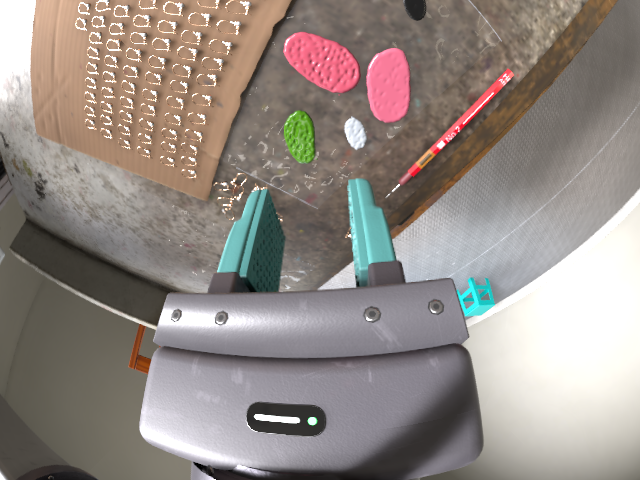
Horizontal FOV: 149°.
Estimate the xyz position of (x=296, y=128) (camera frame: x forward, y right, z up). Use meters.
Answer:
(0.162, -0.017, 0.079)

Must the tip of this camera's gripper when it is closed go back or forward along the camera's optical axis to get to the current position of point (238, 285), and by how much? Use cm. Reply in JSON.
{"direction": "back", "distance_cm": 4.8}

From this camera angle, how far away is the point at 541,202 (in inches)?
46.25

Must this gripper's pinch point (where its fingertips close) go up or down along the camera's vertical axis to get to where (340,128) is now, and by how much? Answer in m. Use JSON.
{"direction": "up", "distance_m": 0.065}

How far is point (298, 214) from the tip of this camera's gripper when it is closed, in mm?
100

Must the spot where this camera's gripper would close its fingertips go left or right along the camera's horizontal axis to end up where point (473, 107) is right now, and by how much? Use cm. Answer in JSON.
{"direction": "right", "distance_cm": 11.5}

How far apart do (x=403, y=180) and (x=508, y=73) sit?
0.125m

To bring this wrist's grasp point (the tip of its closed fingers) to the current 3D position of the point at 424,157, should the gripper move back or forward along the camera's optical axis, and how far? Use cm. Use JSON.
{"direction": "forward", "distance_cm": 4.2}

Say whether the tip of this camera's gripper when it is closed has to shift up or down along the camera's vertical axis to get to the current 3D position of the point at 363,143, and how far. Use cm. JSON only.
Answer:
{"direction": "up", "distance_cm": 5.6}

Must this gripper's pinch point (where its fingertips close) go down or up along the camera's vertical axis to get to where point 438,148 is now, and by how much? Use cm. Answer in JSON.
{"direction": "up", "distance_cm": 5.5}

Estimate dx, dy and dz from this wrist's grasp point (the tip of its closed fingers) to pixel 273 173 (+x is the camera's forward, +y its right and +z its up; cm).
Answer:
(6.3, -3.5, 3.9)

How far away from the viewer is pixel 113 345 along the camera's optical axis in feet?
5.655

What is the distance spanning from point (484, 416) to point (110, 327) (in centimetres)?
419.4

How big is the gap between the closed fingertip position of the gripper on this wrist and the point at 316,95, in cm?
8.3

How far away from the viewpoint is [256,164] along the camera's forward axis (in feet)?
0.614

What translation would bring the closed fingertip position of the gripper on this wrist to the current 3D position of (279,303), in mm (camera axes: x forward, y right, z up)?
(-63, -8, -33)

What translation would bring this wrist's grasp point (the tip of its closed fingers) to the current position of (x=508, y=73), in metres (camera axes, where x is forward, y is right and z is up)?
(-0.022, 0.137, 0.103)

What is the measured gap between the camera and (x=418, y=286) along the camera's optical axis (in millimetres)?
65

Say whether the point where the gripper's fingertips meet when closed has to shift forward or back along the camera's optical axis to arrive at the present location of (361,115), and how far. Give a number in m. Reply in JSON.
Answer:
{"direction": "forward", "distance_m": 0.025}
